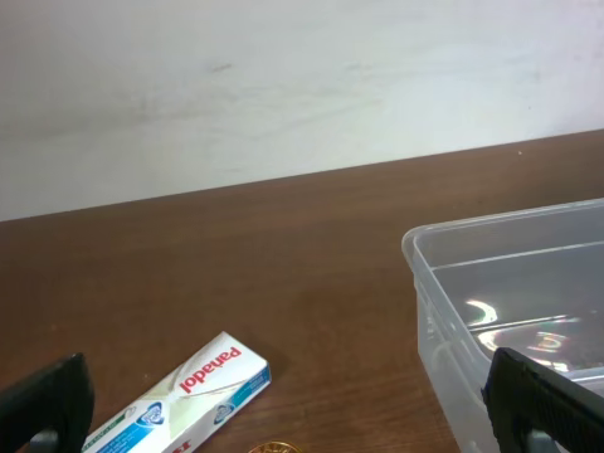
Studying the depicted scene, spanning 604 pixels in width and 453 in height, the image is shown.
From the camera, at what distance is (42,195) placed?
1.949 ft

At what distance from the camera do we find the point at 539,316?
31.3 cm

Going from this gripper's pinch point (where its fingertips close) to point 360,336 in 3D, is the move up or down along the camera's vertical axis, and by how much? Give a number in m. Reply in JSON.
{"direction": "down", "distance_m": 0.054}

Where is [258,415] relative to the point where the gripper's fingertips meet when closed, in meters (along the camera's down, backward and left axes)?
(0.095, -0.181, 0.027)

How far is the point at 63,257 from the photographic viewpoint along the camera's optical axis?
1.614ft

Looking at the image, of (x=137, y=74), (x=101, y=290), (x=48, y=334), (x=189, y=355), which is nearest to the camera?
(x=189, y=355)

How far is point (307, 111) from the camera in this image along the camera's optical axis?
0.582m

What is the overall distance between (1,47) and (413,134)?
560 mm

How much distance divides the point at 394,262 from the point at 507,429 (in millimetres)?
326

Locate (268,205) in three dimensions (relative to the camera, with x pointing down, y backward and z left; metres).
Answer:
(-0.028, -0.547, 0.045)

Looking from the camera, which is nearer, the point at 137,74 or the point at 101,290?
the point at 101,290

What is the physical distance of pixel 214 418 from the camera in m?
0.258

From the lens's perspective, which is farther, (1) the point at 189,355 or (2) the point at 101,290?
(2) the point at 101,290

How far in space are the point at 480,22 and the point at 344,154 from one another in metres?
0.251

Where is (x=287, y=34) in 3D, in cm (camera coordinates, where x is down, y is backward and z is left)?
(-25.0, -53.2, 1.9)

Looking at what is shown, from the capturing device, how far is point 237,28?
521 millimetres

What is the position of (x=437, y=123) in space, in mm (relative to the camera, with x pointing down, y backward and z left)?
(-153, -611, -201)

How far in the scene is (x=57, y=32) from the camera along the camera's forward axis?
499 millimetres

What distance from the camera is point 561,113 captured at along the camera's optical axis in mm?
626

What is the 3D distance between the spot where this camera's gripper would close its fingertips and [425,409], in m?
0.208

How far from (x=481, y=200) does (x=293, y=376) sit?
32.7 centimetres

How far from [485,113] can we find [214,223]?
0.428 meters

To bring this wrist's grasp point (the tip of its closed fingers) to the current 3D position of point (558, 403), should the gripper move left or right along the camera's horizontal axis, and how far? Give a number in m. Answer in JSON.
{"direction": "right", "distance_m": 0.048}

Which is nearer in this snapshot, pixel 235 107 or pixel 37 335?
pixel 37 335

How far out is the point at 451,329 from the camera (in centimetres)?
20.2

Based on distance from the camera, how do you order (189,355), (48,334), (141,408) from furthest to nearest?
(48,334) → (189,355) → (141,408)

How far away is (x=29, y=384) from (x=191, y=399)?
20.1cm
